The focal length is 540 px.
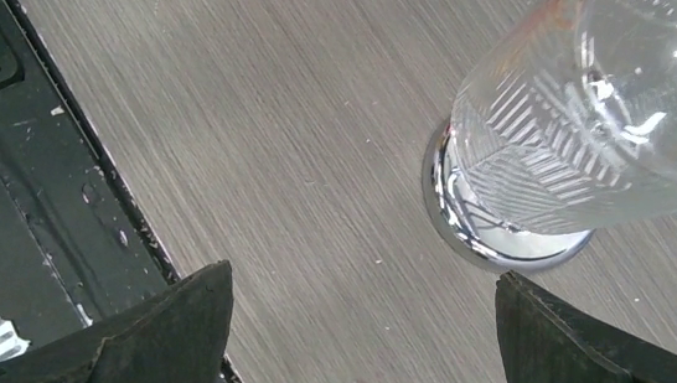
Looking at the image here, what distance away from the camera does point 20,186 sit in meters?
0.39

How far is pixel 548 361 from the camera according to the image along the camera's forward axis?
0.331ft

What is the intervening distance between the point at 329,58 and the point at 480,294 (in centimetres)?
22.1

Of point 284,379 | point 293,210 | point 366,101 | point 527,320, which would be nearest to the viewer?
point 527,320

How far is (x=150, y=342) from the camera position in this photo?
9.7 cm

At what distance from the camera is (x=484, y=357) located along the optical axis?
1.278 ft

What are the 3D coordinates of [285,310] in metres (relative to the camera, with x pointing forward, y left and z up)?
(0.386, 0.038, -0.086)

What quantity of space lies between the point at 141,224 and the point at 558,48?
34.4cm

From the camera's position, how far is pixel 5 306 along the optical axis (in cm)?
36.7

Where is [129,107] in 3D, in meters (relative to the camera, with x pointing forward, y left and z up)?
(0.412, 0.155, 0.062)

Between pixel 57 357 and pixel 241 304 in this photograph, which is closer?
pixel 57 357

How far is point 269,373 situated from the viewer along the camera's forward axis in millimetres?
374

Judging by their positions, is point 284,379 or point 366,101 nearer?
point 284,379

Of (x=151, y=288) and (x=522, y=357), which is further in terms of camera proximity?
(x=151, y=288)

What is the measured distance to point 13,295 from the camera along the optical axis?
370 mm

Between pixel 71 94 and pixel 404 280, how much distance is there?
11.17 inches

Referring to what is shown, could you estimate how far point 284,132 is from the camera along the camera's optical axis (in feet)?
1.37

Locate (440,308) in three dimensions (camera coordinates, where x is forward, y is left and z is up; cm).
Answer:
(39.6, -7.7, -8.8)

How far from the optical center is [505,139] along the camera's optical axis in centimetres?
14.7

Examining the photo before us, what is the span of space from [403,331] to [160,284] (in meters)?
0.18

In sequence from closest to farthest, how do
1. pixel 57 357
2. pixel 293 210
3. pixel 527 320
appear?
1. pixel 57 357
2. pixel 527 320
3. pixel 293 210

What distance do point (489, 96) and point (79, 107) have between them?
1.142 feet

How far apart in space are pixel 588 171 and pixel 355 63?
1.092 feet
